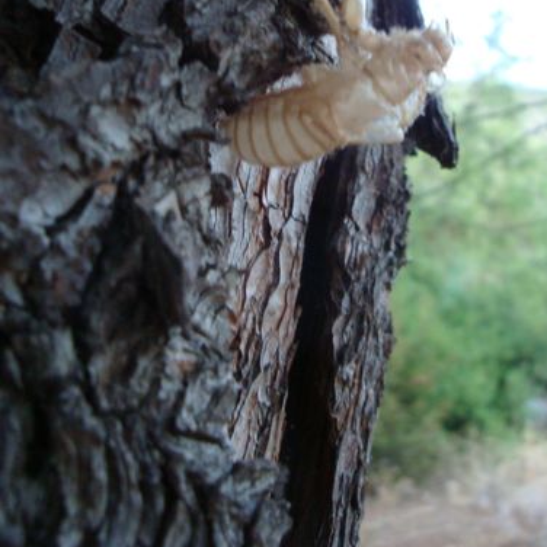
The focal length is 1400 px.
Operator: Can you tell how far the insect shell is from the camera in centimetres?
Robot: 14.3
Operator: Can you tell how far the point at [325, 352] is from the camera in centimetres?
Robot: 15.8
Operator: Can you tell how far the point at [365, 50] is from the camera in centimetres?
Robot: 14.7
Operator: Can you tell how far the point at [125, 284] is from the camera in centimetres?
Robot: 12.4
